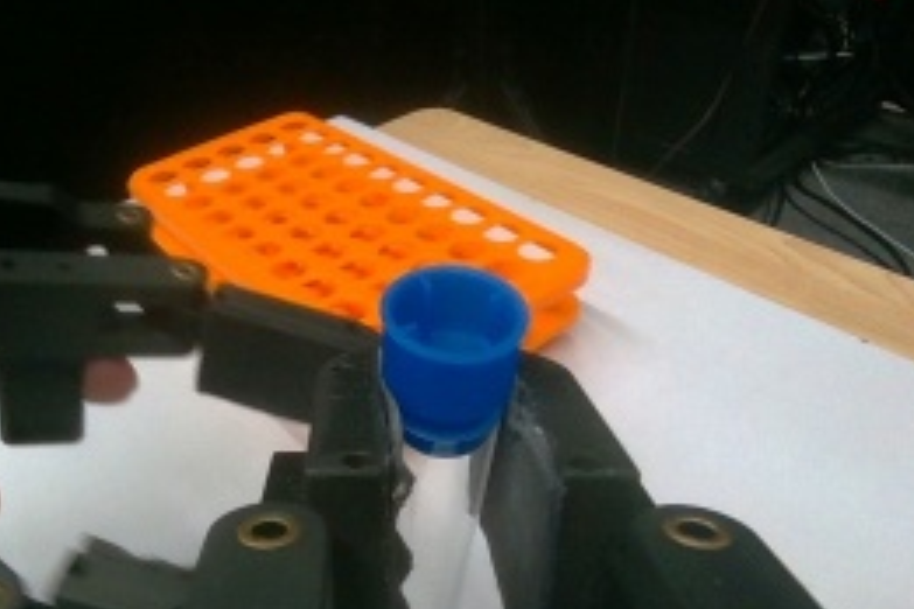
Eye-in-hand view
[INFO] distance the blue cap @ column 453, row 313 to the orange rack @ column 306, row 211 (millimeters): 308
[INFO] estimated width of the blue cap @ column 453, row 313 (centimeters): 1.4
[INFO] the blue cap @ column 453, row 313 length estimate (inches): 0.8
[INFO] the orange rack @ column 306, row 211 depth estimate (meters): 0.382
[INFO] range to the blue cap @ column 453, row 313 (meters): 0.086
